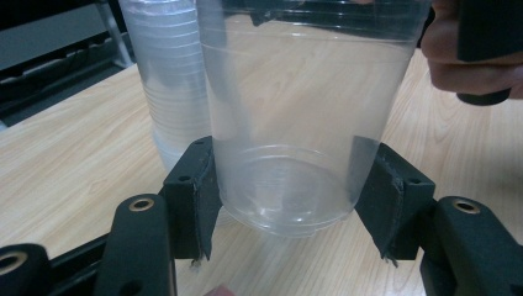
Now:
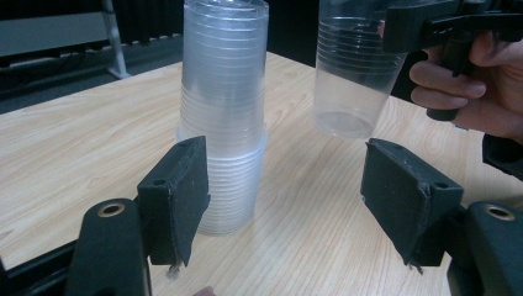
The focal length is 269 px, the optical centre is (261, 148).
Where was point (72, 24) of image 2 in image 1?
[68, 21]
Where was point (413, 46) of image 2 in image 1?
moved
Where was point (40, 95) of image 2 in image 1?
[55, 98]
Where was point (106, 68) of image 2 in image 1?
[112, 60]
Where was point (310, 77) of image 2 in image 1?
[309, 38]
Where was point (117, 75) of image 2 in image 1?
[123, 66]
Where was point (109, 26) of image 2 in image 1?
[105, 17]
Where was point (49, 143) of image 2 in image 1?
[50, 153]
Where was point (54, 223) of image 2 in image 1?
[61, 234]
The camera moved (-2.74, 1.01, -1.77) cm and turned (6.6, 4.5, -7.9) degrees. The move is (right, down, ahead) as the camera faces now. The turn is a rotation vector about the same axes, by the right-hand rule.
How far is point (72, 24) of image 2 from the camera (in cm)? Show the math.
In image 1: (68, 21)
Lens distortion: small
With the camera's turn undone = (68, 21) rotated by (-6.6, -4.5, 7.9) degrees = (63, 25)
Shift in x = 63 - 72 = -9 px, too small to triangulate
Estimated depth ≈ 138.9 cm
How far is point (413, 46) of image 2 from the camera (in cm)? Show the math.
In image 1: it moved, so can't triangulate
Estimated depth ≈ 14.3 cm
